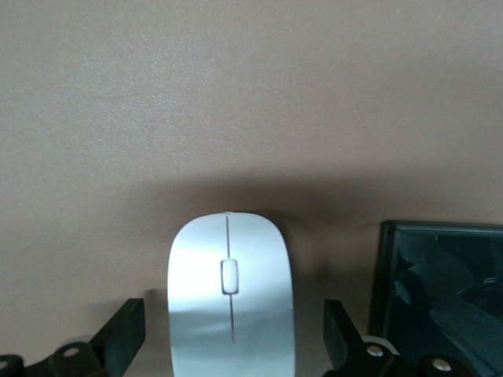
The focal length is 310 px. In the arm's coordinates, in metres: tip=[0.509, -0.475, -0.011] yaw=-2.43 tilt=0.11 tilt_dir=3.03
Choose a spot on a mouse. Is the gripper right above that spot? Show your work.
Mouse: at (229, 291)
Going straight down, the gripper lands at: (234, 307)
Offset right in the image: about -0.002 m
Offset up in the image: about 0.023 m
Image right, in the arm's axes = (cos(yaw), sin(yaw)) = (cos(-2.43), sin(-2.43)) = (-0.757, -0.653)
Image up, in the arm's axes = (-sin(yaw), cos(yaw)) = (0.653, -0.757)
Move = offset right * image right + offset up * image up = -0.002 * (-0.757, -0.653) + 0.023 * (0.653, -0.757) = (0.017, -0.016) m
Target = tip + move = (0.509, -0.475) + (0.017, -0.016) = (0.526, -0.491) m
Distance to move = sqrt(0.017^2 + (-0.016)^2) = 0.023 m
Lined up (within 0.02 m)? 0.023 >= 0.02, so no
